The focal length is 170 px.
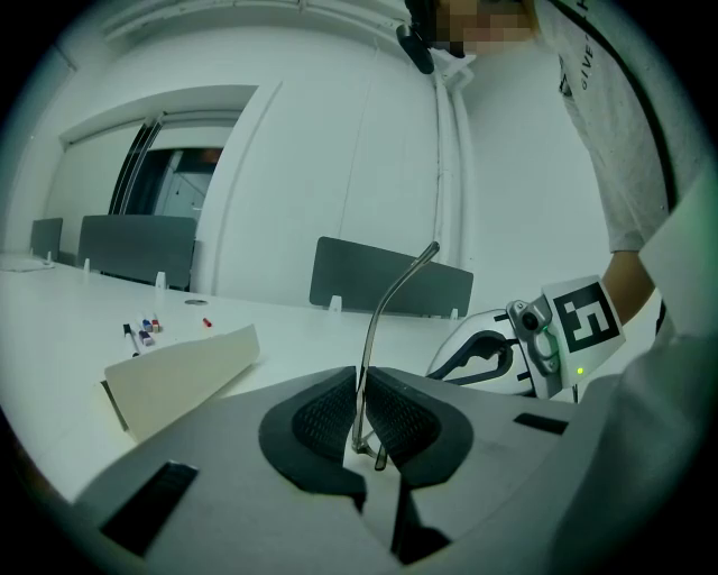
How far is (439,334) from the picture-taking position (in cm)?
49.6

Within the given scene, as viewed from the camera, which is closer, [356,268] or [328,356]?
[328,356]

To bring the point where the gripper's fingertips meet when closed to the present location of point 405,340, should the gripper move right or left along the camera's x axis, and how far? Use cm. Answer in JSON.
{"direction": "right", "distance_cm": 10.5}

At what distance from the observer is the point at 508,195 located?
2.566ft

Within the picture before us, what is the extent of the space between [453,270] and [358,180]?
62.8cm

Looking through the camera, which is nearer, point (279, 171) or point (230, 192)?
point (230, 192)

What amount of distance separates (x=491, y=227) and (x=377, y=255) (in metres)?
0.775

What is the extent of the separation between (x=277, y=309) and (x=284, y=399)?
0.511 m

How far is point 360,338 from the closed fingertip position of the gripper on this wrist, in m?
0.276

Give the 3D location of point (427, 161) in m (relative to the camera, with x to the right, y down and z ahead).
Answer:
(0.414, -0.755, 0.855)

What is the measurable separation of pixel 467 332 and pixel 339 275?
0.480 metres

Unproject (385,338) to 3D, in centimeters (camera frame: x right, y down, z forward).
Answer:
(6.2, 12.9, 39.7)

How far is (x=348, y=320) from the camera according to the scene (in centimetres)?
52.1

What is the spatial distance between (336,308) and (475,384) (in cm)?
50.5

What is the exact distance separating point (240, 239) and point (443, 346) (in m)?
0.739

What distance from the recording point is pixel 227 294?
0.579 meters

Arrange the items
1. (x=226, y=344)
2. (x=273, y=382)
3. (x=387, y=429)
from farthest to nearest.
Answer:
(x=273, y=382), (x=226, y=344), (x=387, y=429)

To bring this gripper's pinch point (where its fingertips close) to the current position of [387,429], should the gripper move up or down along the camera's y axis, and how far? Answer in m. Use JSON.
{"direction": "down", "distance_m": 0.026}

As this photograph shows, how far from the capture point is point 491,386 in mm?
124

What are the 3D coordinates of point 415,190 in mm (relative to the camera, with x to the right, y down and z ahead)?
(306, -521, 834)

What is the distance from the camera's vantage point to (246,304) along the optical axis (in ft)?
1.620

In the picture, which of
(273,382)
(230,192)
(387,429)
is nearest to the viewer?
(387,429)

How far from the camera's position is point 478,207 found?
0.874m

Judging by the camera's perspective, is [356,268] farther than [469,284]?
No

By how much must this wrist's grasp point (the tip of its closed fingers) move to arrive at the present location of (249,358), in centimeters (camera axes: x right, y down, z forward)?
(-14.4, 3.8, 7.0)

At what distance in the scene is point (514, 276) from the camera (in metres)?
0.748

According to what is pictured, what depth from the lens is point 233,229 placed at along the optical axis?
566 mm
